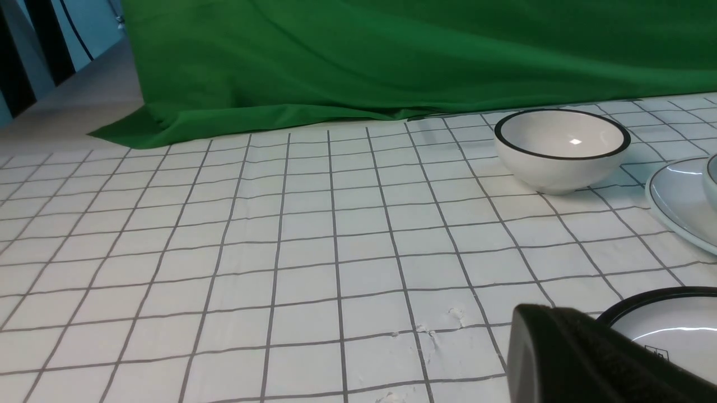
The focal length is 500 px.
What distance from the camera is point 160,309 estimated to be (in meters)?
0.36

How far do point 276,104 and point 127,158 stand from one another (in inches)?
7.24

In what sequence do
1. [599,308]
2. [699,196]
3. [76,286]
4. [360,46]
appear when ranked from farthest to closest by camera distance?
[360,46]
[699,196]
[76,286]
[599,308]

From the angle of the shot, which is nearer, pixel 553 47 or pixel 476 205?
pixel 476 205

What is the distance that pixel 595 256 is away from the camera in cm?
38.6

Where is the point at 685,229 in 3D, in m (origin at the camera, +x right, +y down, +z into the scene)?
(0.248, 0.016, 0.387)

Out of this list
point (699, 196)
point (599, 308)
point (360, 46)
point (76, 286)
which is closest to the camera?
point (599, 308)

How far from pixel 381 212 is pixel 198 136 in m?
0.28

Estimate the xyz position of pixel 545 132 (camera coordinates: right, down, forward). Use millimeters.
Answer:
(181, -74, 495)

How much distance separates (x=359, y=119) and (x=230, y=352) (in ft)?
1.27

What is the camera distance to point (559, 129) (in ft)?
1.62

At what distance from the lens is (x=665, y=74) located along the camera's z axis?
2.111 ft

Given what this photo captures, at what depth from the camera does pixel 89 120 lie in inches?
27.01

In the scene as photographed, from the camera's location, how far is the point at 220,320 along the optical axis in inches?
13.69

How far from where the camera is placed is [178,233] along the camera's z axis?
44.2 centimetres

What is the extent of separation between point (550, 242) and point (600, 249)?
0.117 ft

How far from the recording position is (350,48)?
60.2 cm

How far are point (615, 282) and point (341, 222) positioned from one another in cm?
21.7

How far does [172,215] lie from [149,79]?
22.3 centimetres

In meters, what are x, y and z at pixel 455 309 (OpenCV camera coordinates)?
(0.065, 0.069, 0.344)

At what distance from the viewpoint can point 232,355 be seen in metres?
0.32

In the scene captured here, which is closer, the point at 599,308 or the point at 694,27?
the point at 599,308

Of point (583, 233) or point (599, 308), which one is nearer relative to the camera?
point (599, 308)
